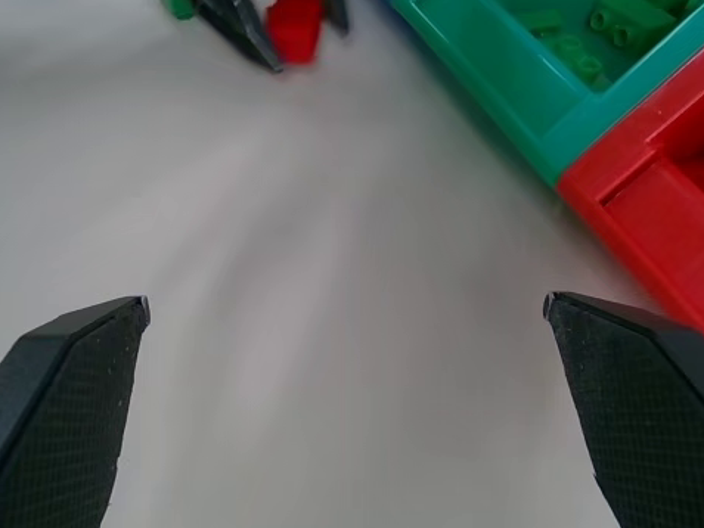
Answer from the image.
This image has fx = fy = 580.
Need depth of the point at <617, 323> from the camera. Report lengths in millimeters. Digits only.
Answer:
83
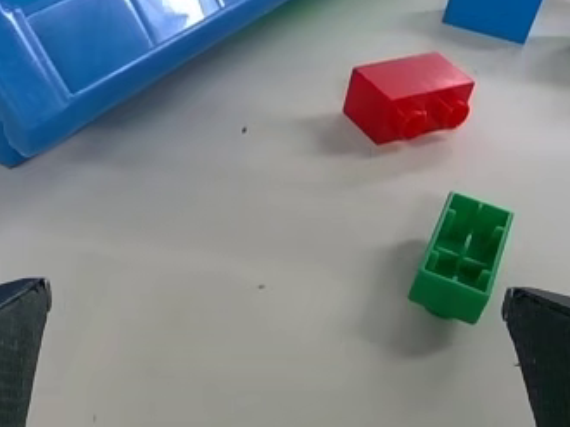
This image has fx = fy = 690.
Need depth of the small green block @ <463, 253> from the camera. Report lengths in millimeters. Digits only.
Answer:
162
